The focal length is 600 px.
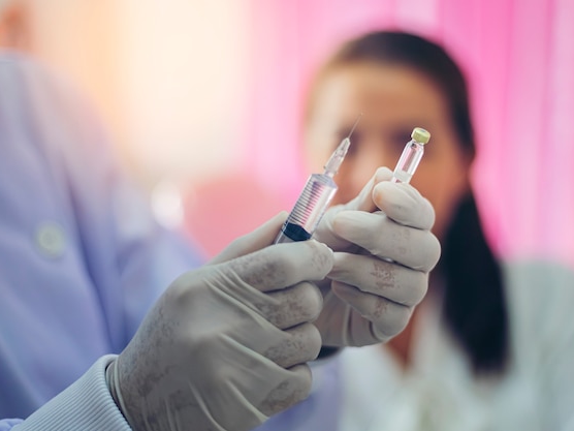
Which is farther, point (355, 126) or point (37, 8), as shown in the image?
point (37, 8)

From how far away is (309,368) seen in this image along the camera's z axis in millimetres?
421

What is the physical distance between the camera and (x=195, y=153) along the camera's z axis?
3.52 feet

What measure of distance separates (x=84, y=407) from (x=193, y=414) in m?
0.07

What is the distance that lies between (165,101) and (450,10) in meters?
0.51

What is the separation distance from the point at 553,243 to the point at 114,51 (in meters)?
0.79

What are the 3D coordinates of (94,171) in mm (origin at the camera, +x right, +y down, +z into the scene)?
(-197, -45, 619)

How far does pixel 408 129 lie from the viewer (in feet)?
1.95

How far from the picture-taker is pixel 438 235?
28.8 inches

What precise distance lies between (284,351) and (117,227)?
0.92 ft

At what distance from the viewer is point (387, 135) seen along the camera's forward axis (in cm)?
56

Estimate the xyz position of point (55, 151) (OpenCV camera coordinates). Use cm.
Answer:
(-23, -6, 60)

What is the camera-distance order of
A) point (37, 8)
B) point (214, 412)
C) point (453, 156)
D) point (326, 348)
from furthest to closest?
point (37, 8)
point (453, 156)
point (326, 348)
point (214, 412)

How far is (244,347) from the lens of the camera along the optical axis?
1.28 ft

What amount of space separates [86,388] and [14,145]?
272 millimetres

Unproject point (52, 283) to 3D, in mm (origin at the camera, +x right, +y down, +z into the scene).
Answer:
(-204, 59, 527)

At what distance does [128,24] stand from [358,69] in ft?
1.69

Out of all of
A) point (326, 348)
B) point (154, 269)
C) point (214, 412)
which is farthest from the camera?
point (154, 269)

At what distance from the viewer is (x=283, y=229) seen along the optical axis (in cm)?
41

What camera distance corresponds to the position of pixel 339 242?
0.44m

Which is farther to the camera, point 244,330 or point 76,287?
point 76,287

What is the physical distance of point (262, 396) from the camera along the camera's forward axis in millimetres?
401
